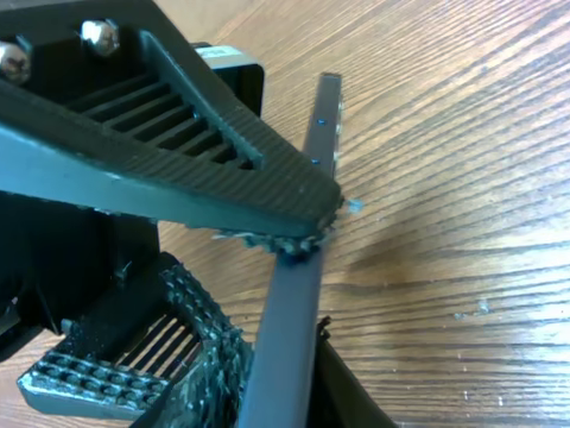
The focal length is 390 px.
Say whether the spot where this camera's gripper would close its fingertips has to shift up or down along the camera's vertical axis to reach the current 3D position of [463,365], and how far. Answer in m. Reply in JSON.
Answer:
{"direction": "down", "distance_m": 0.031}

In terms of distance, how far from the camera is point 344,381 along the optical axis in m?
0.069

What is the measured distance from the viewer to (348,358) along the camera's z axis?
0.202 m

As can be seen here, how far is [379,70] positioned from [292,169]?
232 millimetres

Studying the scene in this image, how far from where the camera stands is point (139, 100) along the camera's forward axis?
0.079m

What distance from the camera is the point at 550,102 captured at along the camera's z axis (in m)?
0.188

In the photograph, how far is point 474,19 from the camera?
0.238m

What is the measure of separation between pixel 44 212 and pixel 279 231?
0.075m

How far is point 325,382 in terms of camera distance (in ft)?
0.225

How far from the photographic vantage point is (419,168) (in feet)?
0.723

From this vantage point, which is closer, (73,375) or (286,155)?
(286,155)

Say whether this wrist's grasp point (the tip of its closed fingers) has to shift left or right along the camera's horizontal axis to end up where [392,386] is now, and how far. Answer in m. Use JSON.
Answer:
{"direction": "right", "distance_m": 0.054}

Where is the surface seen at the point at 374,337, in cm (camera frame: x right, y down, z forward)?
(4.6, 6.3, 19.8)

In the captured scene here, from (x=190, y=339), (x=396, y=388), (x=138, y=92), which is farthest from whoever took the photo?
(x=396, y=388)

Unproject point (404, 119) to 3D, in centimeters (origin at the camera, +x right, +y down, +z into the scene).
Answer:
(7.4, -5.9, 24.2)

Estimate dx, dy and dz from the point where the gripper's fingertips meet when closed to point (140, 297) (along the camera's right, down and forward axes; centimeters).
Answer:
(-5.1, -0.3, 4.7)

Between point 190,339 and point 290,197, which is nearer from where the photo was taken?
point 290,197

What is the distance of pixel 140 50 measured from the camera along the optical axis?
3.30 inches

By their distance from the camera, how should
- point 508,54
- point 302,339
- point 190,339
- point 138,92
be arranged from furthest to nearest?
1. point 508,54
2. point 190,339
3. point 138,92
4. point 302,339

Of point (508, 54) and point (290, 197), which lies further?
point (508, 54)

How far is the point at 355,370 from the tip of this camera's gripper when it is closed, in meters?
0.118

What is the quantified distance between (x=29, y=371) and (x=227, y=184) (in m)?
0.101

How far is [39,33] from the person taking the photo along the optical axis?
0.070 meters

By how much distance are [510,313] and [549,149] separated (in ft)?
0.257

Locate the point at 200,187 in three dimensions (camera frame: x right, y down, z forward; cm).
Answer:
(-1.4, -0.4, 6.1)

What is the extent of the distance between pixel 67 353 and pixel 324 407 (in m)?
0.096
